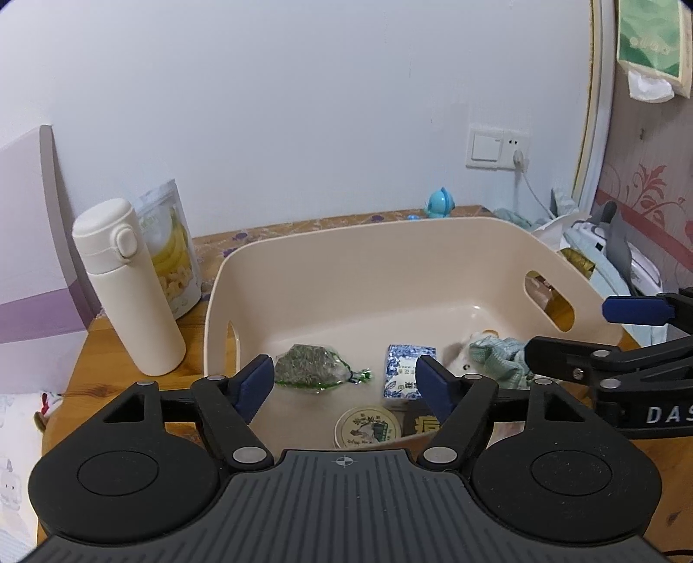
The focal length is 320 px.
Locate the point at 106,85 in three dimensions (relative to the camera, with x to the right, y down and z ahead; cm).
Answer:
(-38.6, -32.0, 34.0)

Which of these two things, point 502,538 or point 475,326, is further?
point 475,326

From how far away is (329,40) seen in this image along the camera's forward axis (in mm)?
408

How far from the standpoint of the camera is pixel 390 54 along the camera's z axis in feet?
1.44

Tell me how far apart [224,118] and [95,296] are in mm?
429

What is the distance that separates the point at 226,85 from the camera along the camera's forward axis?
41.2 centimetres

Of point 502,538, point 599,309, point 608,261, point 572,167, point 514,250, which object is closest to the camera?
point 502,538

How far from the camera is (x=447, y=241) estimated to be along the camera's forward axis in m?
0.32

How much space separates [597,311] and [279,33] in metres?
0.54

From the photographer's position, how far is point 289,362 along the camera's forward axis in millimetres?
277

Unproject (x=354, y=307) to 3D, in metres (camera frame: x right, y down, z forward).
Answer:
(0.011, 0.026, 0.339)

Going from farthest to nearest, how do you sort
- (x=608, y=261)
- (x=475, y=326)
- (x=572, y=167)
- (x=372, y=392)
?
(x=572, y=167) → (x=608, y=261) → (x=475, y=326) → (x=372, y=392)

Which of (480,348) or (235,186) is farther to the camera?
(235,186)

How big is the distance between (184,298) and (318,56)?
41.2 cm

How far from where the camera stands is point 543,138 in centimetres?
59.2

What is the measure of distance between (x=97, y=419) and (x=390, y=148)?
22.60 inches

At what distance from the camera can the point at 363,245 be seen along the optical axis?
11.95 inches

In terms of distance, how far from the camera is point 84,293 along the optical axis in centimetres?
46.8

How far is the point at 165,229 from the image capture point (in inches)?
13.13

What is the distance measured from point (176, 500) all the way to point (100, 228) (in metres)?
0.23

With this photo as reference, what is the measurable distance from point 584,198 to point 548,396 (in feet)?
2.89

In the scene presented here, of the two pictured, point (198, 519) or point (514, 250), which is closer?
point (198, 519)

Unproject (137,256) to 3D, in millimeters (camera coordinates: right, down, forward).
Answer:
(-174, -22, 231)
